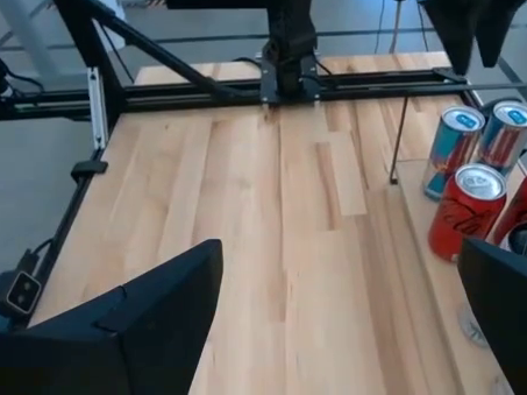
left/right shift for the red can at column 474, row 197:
right by 16 centimeters
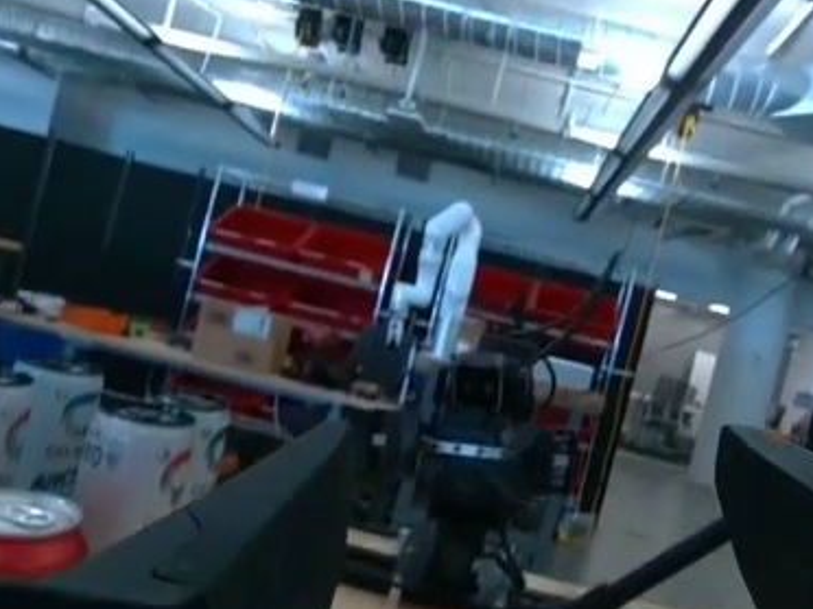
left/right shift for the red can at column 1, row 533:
left by 21 centimeters
